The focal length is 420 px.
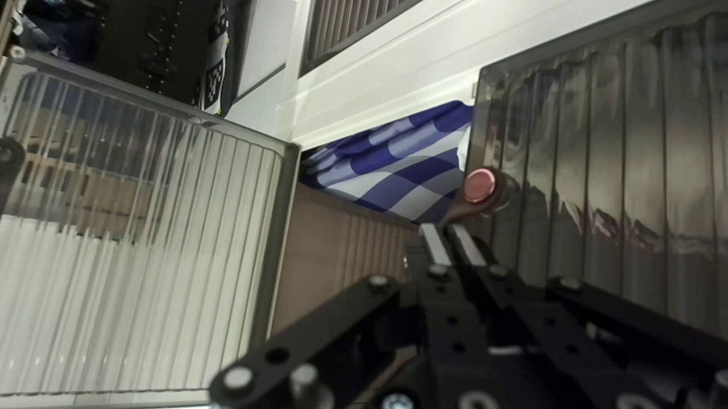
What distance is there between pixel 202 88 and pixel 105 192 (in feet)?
4.941

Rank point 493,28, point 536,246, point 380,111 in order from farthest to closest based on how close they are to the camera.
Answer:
point 380,111 > point 493,28 > point 536,246

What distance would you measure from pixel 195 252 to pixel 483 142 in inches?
8.77

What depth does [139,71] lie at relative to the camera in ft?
4.938

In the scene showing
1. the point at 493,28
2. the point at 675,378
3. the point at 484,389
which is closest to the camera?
the point at 484,389

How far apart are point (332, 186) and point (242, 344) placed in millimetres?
151

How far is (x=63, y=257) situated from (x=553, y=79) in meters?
0.288

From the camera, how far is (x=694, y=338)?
99 millimetres

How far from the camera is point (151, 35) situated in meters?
1.526

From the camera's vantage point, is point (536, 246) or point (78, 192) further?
point (78, 192)

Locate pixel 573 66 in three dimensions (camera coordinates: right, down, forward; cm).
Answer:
(8.2, -5.4, 16.3)

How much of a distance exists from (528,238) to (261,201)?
0.760ft

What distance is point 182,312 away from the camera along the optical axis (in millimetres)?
297

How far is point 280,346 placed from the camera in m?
0.094

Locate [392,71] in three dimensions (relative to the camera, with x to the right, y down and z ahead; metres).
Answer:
(0.017, -0.079, 0.249)

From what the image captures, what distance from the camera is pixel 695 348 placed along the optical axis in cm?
9.5

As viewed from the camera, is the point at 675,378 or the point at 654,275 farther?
the point at 654,275

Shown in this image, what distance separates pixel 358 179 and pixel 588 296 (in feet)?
0.852

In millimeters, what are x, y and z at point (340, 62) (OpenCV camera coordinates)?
(-16, -101, 295)

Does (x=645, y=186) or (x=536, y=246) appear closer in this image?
(x=645, y=186)

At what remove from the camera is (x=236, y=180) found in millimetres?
329

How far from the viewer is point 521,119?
178mm

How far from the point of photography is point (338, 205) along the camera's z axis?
41.7cm
